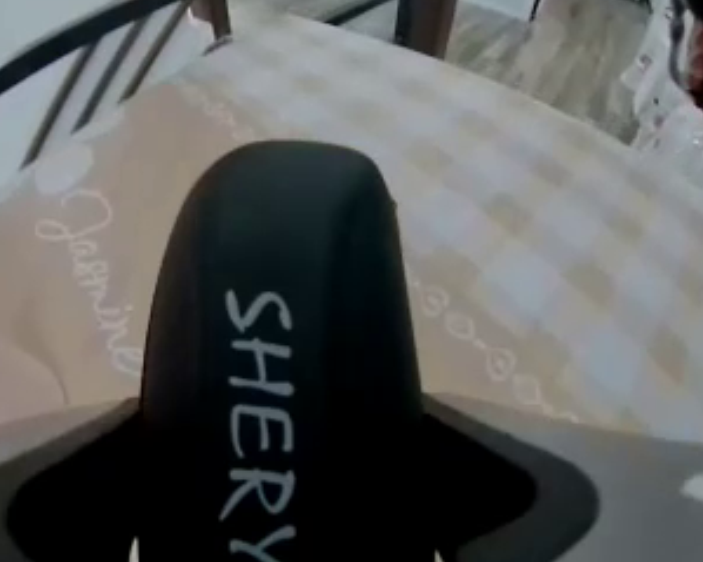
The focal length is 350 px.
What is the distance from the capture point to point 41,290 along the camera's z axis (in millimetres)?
185

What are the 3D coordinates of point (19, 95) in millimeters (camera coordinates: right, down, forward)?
(-1508, -835, 1048)

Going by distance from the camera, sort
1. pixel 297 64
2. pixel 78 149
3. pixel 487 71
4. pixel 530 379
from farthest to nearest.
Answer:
pixel 487 71, pixel 297 64, pixel 78 149, pixel 530 379

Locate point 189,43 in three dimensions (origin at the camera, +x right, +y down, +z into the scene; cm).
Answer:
(-94.5, -144.4, 170.2)

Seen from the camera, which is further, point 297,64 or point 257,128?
point 297,64

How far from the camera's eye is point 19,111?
1.088 meters

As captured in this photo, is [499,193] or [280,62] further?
[280,62]

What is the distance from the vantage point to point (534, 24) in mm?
2683

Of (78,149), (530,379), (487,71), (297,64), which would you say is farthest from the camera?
(487,71)

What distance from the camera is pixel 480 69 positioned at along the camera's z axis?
85.64 inches

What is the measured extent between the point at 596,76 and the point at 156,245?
131.65 inches

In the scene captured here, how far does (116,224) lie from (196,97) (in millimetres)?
159

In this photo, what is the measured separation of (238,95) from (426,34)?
1.146 meters

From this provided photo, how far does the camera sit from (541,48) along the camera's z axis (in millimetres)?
2450

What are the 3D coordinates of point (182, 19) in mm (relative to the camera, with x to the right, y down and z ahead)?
(-945, -1532, 1575)

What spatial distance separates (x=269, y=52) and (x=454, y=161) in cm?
24.3

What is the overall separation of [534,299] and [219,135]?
268mm

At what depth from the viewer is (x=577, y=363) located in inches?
8.01

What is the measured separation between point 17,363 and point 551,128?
473 mm

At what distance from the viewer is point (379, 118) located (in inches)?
11.60

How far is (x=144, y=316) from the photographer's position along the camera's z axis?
19.1cm

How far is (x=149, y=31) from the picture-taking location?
1.418 metres

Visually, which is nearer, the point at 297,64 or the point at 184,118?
the point at 184,118
